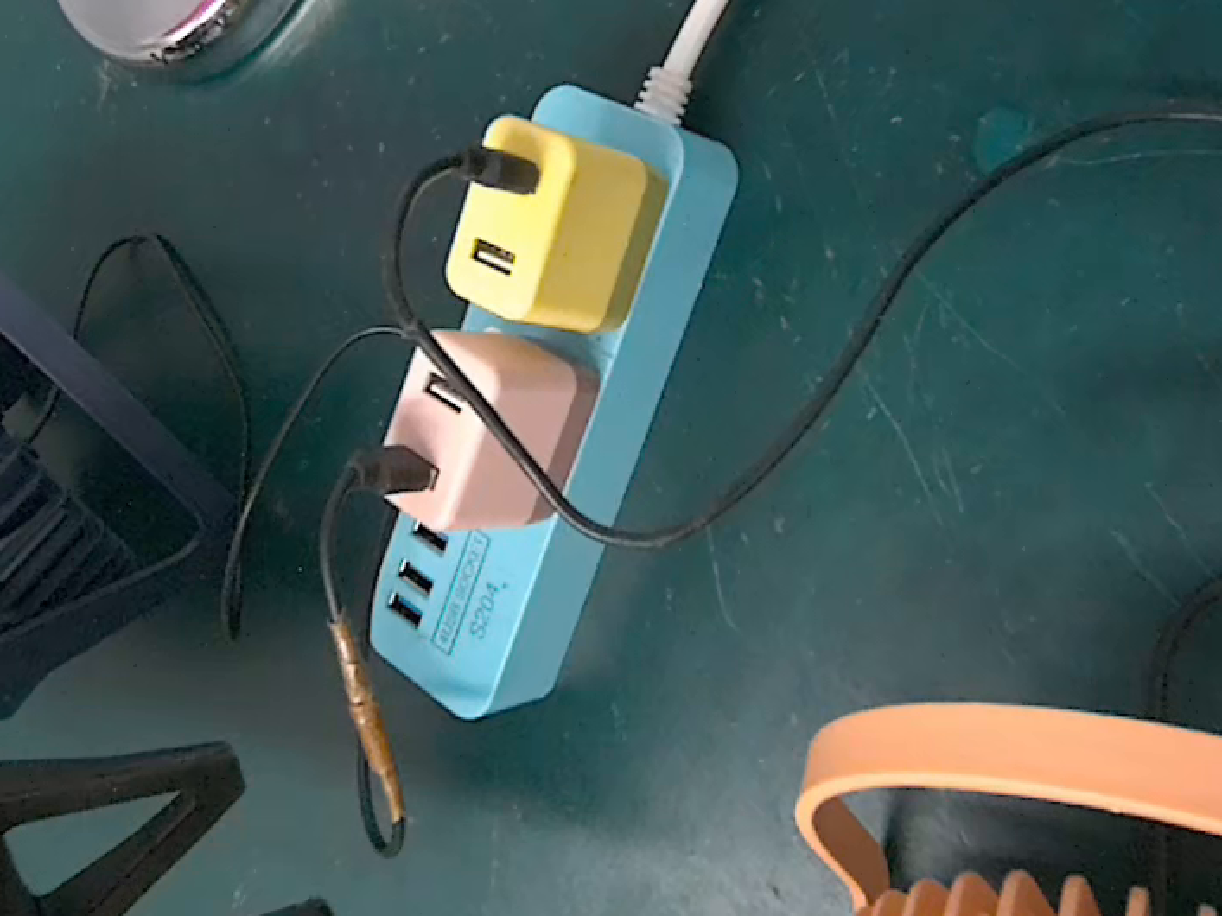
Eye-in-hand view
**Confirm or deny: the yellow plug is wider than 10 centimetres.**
No.

